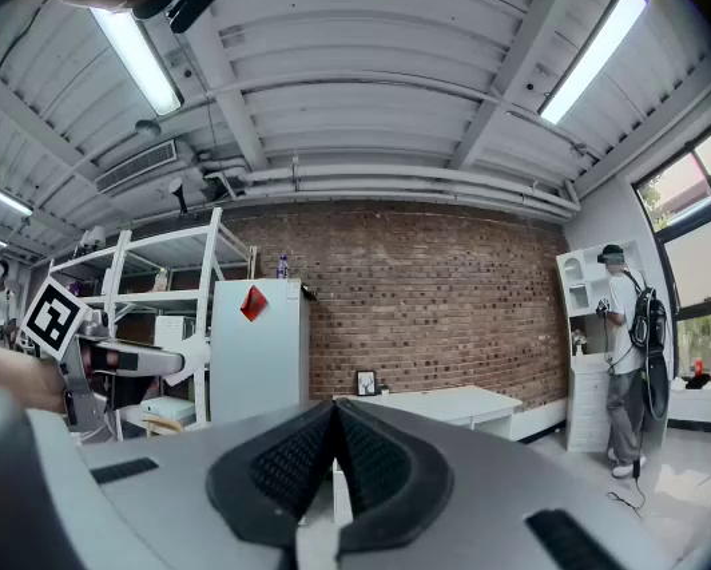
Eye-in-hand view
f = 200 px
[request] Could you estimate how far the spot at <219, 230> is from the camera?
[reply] 1.21 m.
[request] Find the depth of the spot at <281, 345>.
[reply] 0.98 m.
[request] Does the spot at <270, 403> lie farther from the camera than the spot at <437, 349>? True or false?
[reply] False.
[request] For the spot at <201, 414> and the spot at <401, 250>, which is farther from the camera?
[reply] The spot at <401, 250>.
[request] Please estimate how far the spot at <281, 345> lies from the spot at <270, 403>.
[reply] 0.32 m.
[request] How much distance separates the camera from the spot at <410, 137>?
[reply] 1.69 m.
